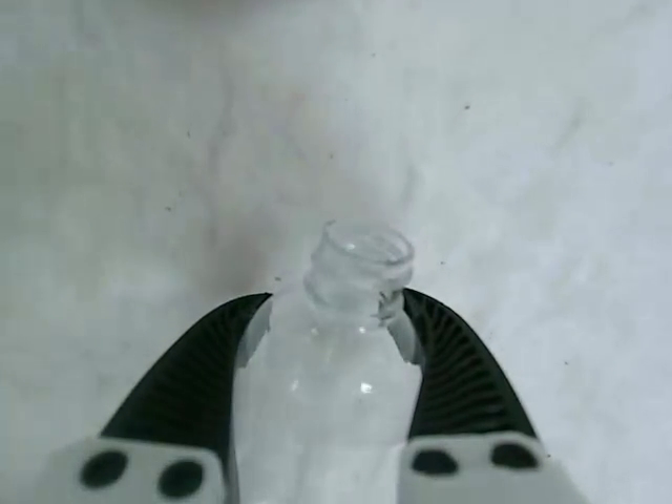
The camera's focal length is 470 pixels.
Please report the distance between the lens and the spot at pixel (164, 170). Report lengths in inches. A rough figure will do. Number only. 5
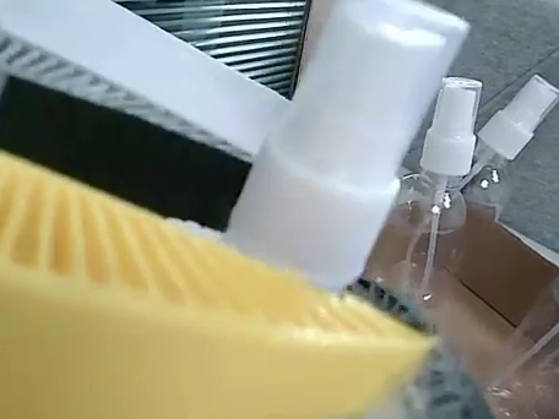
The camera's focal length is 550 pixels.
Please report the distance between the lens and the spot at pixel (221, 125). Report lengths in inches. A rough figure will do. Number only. 18
